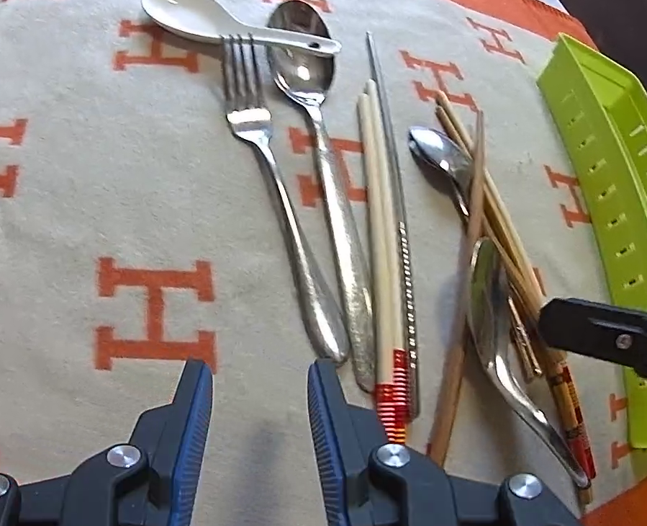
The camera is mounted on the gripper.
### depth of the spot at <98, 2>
About 20.7 cm.

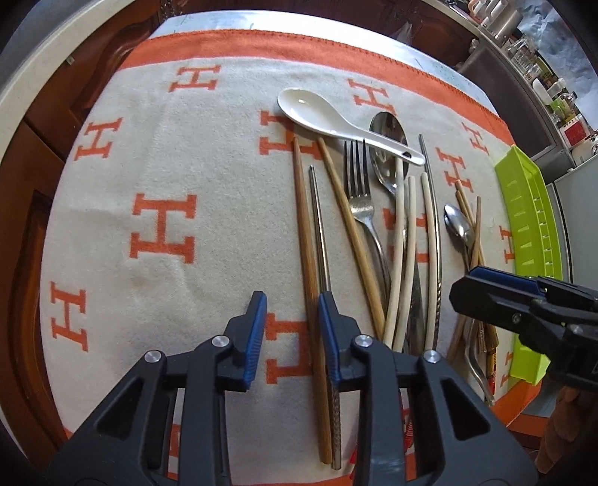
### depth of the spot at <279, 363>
About 11.9 cm.

